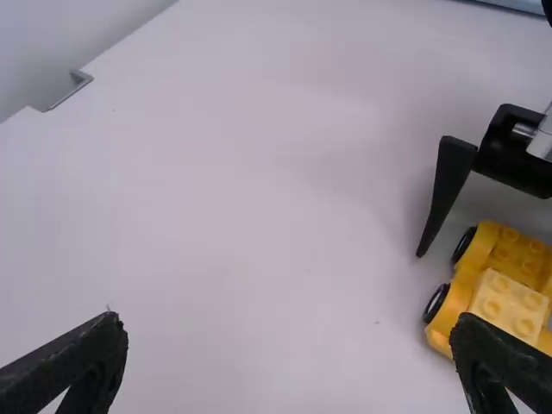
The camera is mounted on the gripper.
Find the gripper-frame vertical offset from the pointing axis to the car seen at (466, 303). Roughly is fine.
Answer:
Down: 0.05 m.
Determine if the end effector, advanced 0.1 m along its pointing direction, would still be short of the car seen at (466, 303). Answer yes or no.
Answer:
No.
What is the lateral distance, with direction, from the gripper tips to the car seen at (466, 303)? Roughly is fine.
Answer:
Right: 0.10 m.
